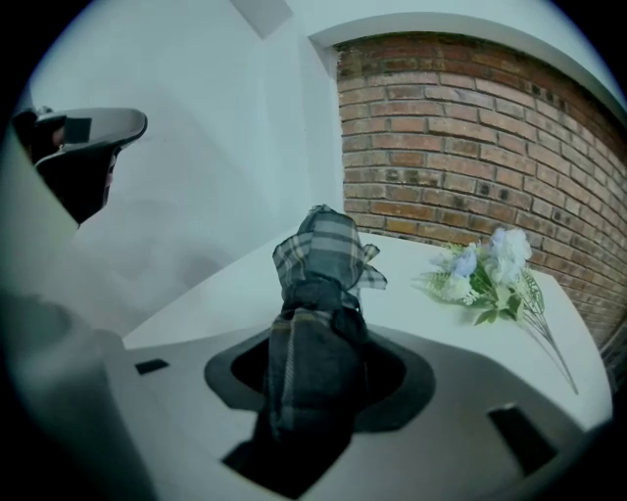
(1) What's the distance to the spot at <284, 333> from the camera position, in centimetres?
Solution: 7.1 centimetres
(2) Work out how far the spot at <183, 212> is from the camera's viewpoint. [centimetres]
Solution: 27.1 centimetres
(3) Identify whichever of the spot at <192, 254> and the spot at <375, 198> lies farther from the camera.
Solution: the spot at <375, 198>
